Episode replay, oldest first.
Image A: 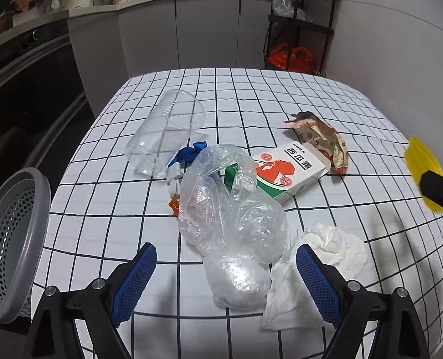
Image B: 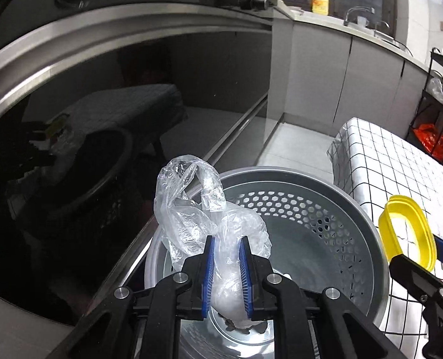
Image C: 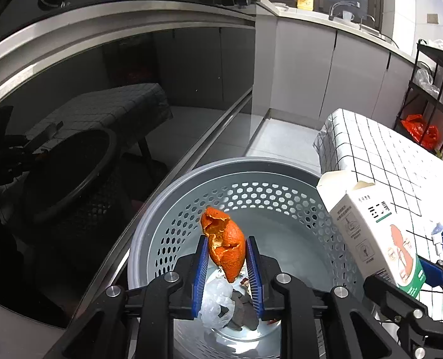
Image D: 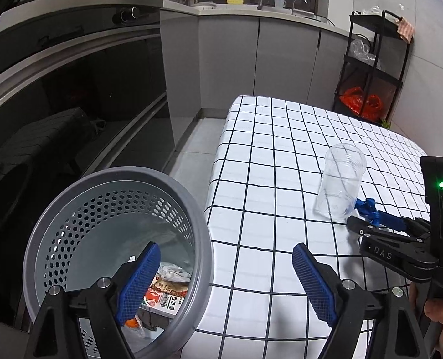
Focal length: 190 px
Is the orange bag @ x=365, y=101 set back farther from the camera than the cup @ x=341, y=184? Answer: yes
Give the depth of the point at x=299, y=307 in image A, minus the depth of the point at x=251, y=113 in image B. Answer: -49.0 centimeters
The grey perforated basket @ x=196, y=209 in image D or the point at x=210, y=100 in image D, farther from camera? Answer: the point at x=210, y=100 in image D
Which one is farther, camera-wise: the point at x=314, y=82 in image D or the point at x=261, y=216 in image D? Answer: the point at x=314, y=82 in image D
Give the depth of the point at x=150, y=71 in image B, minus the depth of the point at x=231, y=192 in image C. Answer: -7.8 centimeters
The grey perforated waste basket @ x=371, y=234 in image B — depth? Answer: approximately 16.9 centimeters
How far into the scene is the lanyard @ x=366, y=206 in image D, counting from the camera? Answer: approximately 20.5 centimeters
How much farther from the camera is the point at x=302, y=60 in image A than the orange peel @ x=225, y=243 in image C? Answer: 59.3 centimeters
